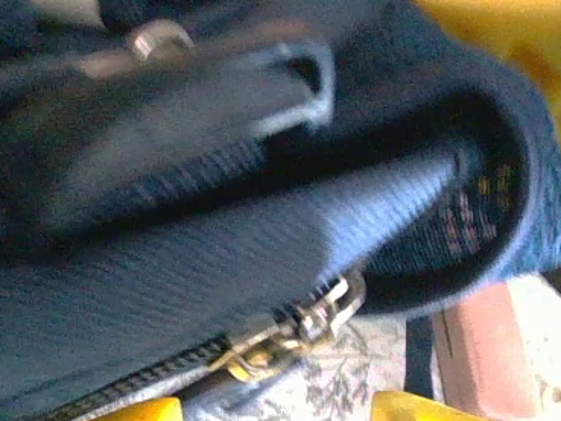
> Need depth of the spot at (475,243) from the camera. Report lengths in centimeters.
8.3 centimeters
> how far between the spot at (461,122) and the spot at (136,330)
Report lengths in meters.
0.045 meters
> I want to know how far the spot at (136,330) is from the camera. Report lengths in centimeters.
6.1 centimeters
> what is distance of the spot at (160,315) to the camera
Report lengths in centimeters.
6.2 centimeters
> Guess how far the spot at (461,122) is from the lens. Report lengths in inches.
2.9 inches
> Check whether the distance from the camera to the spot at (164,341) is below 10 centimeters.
Yes
